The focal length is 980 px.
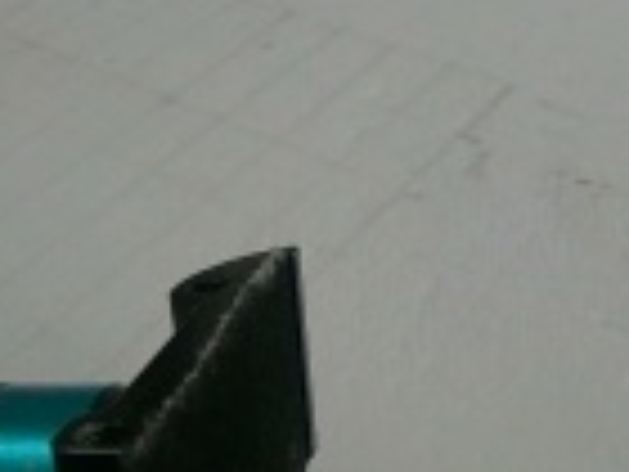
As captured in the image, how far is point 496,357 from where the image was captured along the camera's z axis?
18.7 cm

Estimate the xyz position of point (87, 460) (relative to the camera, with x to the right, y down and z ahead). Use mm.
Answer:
(-15, 16, 72)

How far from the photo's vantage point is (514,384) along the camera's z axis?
18.1 centimetres

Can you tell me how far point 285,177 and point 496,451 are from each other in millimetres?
95

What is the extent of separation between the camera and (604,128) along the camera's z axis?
23.2 cm

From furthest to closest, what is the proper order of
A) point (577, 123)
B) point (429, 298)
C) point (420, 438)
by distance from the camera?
1. point (577, 123)
2. point (429, 298)
3. point (420, 438)

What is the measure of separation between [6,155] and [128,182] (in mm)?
37

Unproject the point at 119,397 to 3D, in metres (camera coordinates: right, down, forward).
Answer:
(-0.015, 0.013, 0.081)

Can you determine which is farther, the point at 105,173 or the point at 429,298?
the point at 105,173

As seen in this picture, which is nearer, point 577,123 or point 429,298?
point 429,298

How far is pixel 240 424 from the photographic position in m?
0.089

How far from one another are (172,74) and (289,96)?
3.7cm

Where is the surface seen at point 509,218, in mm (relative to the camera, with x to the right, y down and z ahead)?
(44, -4, 215)

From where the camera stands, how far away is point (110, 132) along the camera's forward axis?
0.268m

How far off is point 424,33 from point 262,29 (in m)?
0.048

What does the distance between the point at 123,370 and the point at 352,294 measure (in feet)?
0.155

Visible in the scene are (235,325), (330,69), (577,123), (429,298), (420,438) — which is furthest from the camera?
(330,69)

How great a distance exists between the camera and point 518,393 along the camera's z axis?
17.9cm

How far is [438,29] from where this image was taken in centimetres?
27.8

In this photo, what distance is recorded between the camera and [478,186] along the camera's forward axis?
225mm

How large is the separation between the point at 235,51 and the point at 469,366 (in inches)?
5.32

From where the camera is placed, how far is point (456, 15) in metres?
0.282
